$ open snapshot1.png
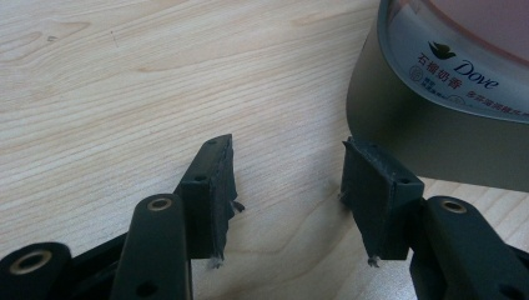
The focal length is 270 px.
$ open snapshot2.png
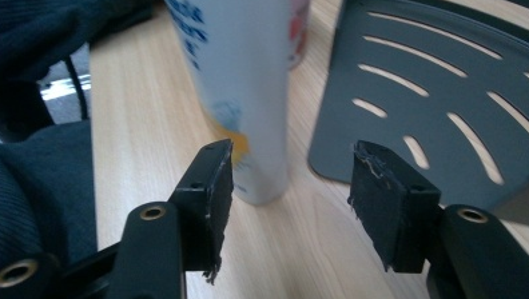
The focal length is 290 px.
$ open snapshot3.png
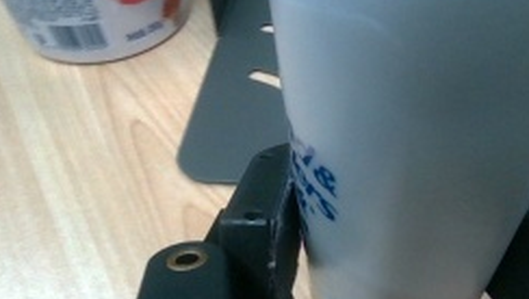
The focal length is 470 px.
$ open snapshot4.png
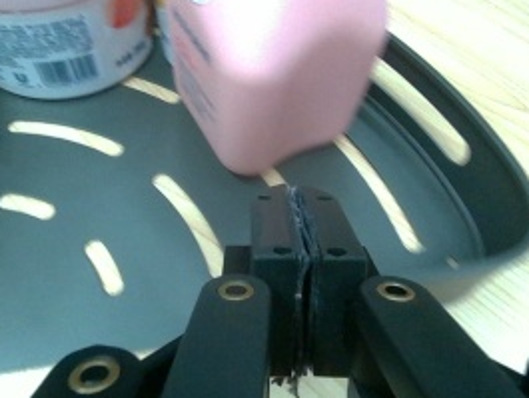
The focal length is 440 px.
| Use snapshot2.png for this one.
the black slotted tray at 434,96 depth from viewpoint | 0.21 m |
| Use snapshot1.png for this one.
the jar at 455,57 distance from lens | 0.08 m |
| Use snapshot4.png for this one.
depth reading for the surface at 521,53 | 0.25 m |
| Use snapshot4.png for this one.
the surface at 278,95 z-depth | 0.14 m |
